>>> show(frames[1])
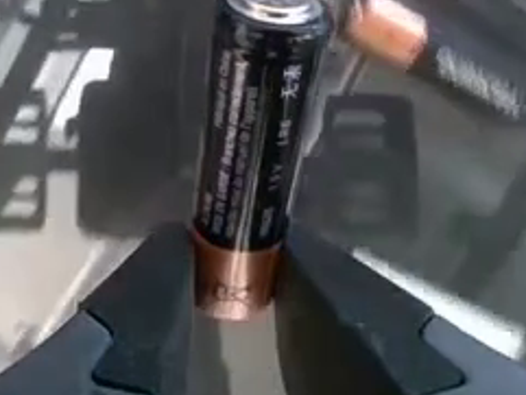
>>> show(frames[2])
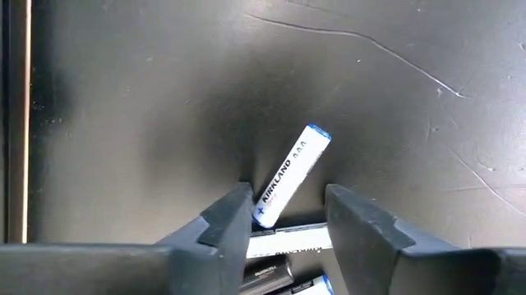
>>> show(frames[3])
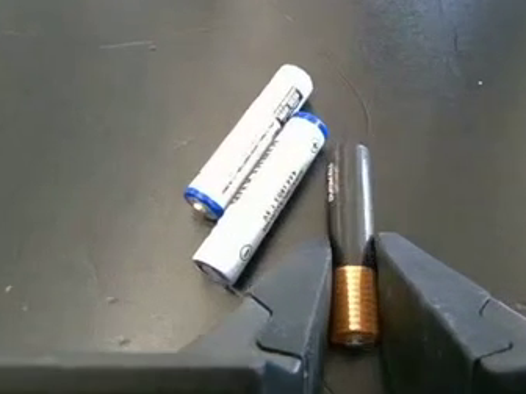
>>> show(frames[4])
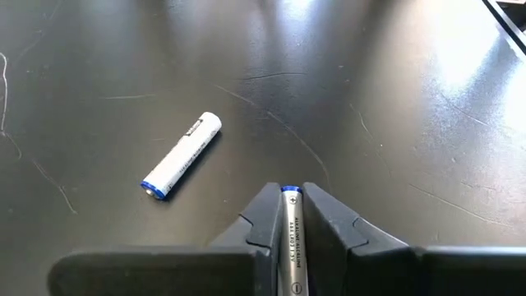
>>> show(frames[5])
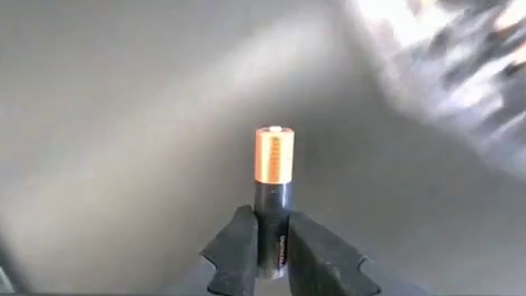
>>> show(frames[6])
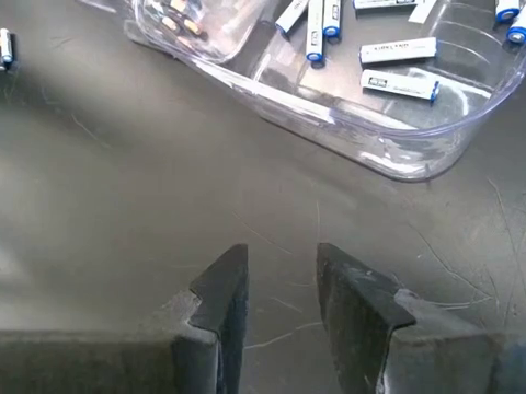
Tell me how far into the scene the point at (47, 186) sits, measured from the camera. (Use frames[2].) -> 11.3 cm.
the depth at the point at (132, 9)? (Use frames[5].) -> 21.9 cm.
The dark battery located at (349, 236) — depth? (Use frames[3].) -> 9.6 cm.
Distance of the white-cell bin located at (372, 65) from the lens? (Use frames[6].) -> 23.0 cm.
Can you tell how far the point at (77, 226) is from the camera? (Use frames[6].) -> 31.3 cm.
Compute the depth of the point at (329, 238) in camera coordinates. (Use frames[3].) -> 9.9 cm.
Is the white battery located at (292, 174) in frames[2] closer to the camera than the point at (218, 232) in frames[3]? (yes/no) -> No.
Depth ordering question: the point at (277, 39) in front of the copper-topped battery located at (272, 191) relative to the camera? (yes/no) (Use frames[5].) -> No.
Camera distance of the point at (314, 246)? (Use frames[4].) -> 8.1 cm.
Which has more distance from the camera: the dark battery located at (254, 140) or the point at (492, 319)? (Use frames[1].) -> The point at (492, 319).
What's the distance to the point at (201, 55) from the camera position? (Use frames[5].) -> 22.1 cm.
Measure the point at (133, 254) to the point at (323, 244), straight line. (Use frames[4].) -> 5.3 cm.
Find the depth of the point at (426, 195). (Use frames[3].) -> 10.3 cm.
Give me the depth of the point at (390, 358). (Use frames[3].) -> 9.0 cm.
